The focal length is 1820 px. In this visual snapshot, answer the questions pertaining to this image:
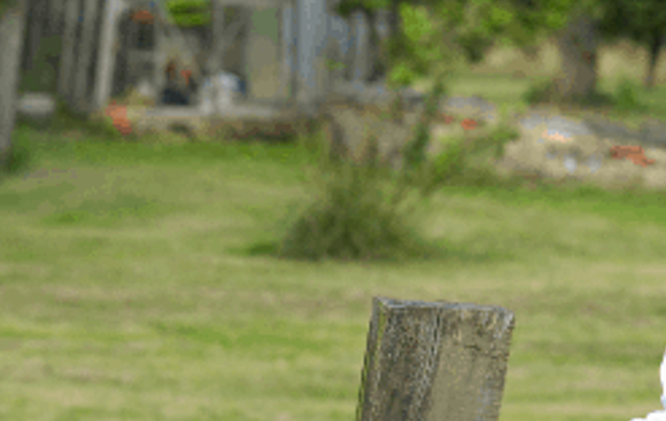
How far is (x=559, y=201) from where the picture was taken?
64.8 ft

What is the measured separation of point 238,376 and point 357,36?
19963 mm

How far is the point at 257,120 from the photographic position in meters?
27.1

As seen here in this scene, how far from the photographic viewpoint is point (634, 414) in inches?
341

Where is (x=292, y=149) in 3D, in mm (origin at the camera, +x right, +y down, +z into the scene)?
(-547, -826, 25127)

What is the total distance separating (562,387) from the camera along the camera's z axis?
9.43 meters

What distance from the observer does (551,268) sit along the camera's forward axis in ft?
46.6

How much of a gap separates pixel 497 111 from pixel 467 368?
2004 cm

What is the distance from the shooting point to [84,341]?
10587 millimetres

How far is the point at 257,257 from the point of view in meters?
14.4

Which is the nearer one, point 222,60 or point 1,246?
point 1,246

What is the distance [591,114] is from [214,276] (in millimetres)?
10660

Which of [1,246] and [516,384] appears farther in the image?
[1,246]

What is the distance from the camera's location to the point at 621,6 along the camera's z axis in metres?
37.8

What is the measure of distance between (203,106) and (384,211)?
1323 cm

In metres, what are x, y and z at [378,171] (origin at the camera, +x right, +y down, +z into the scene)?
(0.37, -0.31, 14.57)

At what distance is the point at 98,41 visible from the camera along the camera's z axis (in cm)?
2812

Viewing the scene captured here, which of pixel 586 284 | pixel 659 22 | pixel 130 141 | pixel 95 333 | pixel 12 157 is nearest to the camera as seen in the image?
pixel 95 333

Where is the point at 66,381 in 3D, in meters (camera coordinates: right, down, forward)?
(-1.37, 0.88, 9.45)

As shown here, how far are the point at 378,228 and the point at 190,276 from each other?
1.74 m

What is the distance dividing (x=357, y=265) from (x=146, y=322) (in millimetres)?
3025

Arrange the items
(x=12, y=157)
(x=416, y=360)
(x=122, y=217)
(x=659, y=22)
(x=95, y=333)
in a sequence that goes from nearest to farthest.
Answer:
1. (x=416, y=360)
2. (x=95, y=333)
3. (x=122, y=217)
4. (x=12, y=157)
5. (x=659, y=22)

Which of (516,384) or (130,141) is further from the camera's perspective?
(130,141)
